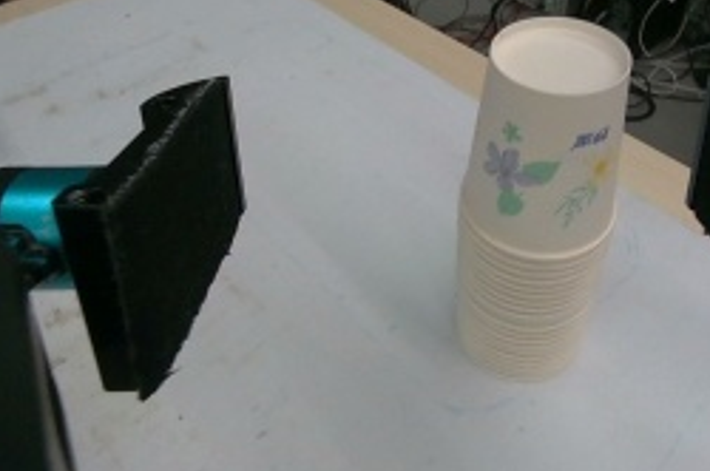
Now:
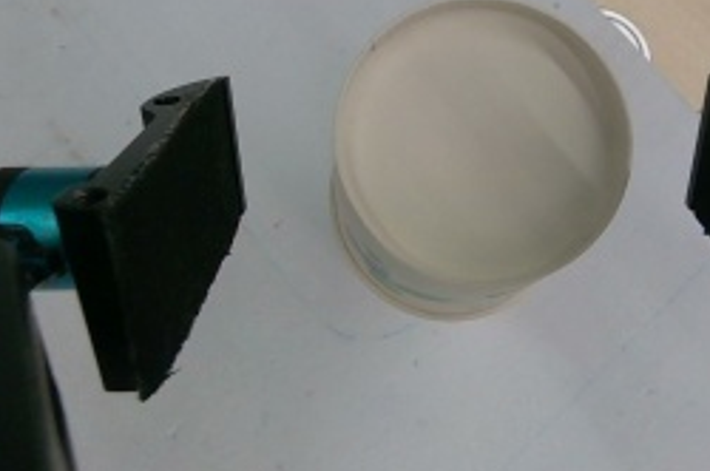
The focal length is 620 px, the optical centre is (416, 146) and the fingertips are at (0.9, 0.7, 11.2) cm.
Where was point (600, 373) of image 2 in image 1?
[686, 428]
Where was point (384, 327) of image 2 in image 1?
[489, 400]
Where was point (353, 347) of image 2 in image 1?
[464, 419]
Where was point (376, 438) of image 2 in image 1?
out of view
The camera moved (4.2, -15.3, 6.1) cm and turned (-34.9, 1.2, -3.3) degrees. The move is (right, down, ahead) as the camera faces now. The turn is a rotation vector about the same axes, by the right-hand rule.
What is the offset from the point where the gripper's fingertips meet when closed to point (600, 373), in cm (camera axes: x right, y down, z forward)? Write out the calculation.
Match in image 1: (686, 428)
Lens distortion: small
Corrected for the turn = (686, 428) rotated by (34.9, -1.2, 3.3) degrees = (645, 45)
Disparity in y = 45 - 373 = -328 px
Pixels from centre = 45 - 146 = -101 px
Depth = (focal length * move down - pixels from centre * move ahead) / disparity = (620 * (-15.3) - (-101) * 6.1) / (-328) = (-9486 - (-616.1)) / (-328) = -8869.9 / (-328) = 27.0 cm
Right of the camera = (x - centre x) * depth / focal length = (600 - 416) * 27.0 / 620 = 8.0 cm
Down from the camera = (y - centre y) * depth / focal length = (373 - 146) * 27.0 / 620 = 9.9 cm
From the fingertips = (right, down, depth) - fingertips = (8.0, 9.9, 27.0) - (0.9, 0.7, 11.2) = (7.1, 9.2, 15.8) cm
Between the fingers? no
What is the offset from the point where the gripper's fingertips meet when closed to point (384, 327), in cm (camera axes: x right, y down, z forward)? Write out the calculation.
Match in image 1: (489, 400)
Lens distortion: small
Corrected for the turn = (489, 400) rotated by (34.9, -1.2, 3.3) degrees = (469, 10)
Disparity in y = 10 - 327 = -317 px
Pixels from centre = 10 - 146 = -136 px
Depth = (focal length * move down - pixels from centre * move ahead) / disparity = (620 * (-15.3) - (-136) * 6.1) / (-317) = (-9486 - (-829.6)) / (-317) = -8656.4 / (-317) = 27.3 cm
Right of the camera = (x - centre x) * depth / focal length = (384 - 416) * 27.3 / 620 = -1.4 cm
Down from the camera = (y - centre y) * depth / focal length = (327 - 146) * 27.3 / 620 = 8.0 cm
From the fingertips = (right, down, depth) - fingertips = (-1.4, 8.0, 27.3) - (0.9, 0.7, 11.2) = (-2.3, 7.3, 16.1) cm
Between the fingers? no
